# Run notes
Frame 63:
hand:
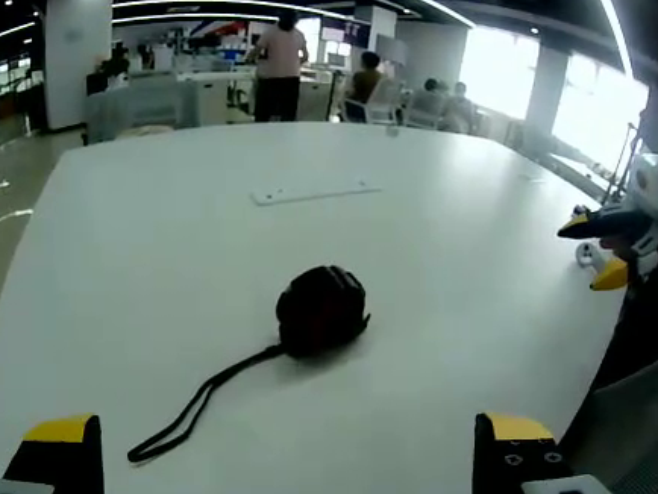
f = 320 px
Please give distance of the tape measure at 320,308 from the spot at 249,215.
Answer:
0.280 m.
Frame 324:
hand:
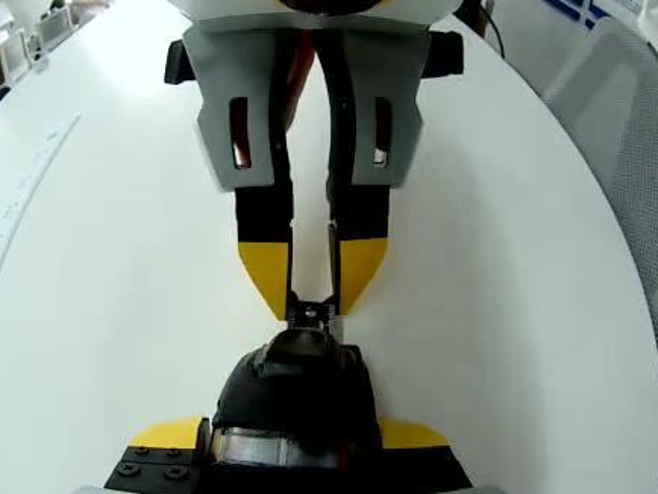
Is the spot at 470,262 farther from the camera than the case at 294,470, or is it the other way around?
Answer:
The spot at 470,262.
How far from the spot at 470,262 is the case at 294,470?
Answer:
0.152 m.
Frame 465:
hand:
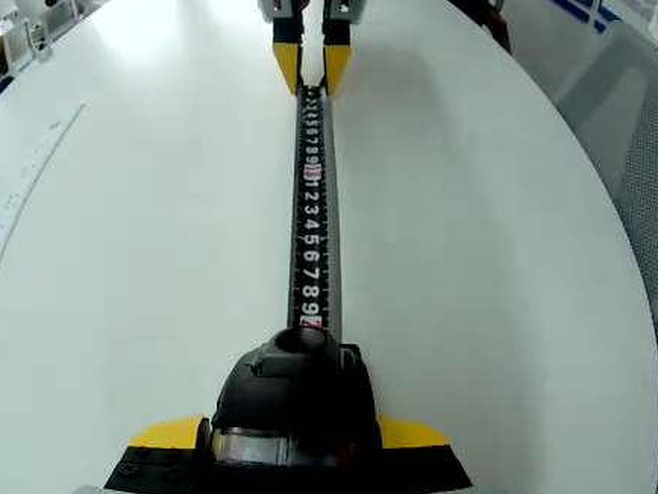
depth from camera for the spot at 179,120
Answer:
0.263 m.
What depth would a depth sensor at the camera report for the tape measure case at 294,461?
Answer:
0.067 m.
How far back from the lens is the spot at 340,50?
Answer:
0.223 m.
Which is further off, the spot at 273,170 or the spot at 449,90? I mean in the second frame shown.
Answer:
The spot at 449,90.
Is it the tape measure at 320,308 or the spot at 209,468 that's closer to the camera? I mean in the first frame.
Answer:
The spot at 209,468.
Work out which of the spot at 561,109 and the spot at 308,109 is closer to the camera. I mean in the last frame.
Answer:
The spot at 308,109.
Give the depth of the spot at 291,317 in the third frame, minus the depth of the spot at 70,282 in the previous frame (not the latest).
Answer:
-0.031 m.
